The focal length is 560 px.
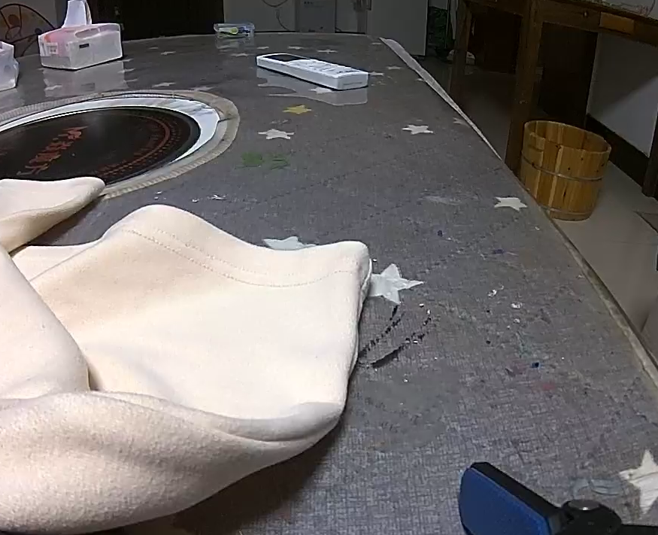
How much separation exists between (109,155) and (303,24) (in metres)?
4.419

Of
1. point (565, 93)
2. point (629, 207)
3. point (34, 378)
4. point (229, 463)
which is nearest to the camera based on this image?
point (229, 463)

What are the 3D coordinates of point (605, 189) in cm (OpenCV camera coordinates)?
(118.5, -35.7, 217.5)

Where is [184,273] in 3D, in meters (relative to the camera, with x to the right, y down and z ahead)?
(-0.056, 0.002, 0.214)

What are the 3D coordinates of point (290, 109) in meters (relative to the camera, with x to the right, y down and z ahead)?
(-0.031, -0.137, 0.469)

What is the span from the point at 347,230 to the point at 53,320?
0.155 meters

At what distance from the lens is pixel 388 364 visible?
0.195 metres

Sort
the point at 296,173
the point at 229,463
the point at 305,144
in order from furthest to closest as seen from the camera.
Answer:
the point at 305,144
the point at 296,173
the point at 229,463

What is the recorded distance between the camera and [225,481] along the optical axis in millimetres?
117

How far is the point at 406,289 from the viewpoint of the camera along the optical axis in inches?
9.36

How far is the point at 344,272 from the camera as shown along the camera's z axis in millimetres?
214

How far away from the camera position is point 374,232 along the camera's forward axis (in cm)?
28.0

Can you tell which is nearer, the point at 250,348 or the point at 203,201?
the point at 250,348

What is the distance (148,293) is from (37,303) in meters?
0.045

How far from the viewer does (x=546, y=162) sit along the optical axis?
1814mm

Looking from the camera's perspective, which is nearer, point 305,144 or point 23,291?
point 23,291

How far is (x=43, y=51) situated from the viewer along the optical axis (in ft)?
2.321

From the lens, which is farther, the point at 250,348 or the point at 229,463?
the point at 250,348

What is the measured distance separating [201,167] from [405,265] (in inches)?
6.47

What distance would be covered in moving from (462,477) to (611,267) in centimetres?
171.6

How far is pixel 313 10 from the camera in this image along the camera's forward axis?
4.302 metres

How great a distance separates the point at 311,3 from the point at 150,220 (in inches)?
181.31

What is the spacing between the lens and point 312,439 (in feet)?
0.488
